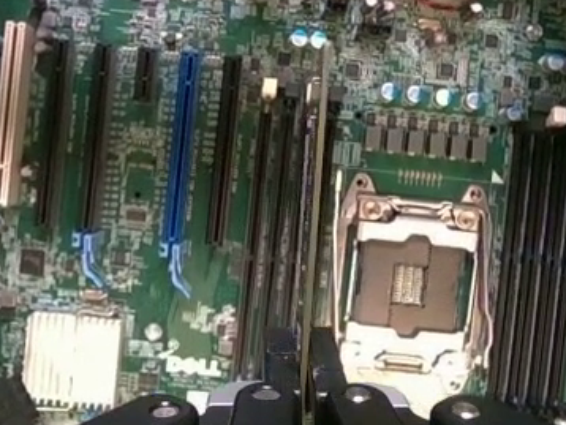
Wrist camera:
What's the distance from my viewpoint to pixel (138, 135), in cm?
29.5 cm
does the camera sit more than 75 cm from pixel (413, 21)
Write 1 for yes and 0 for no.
0
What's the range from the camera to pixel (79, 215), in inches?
11.4 in
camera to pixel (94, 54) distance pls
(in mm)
283 mm
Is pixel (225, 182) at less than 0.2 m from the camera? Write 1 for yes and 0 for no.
0
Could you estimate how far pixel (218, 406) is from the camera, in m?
0.116 m
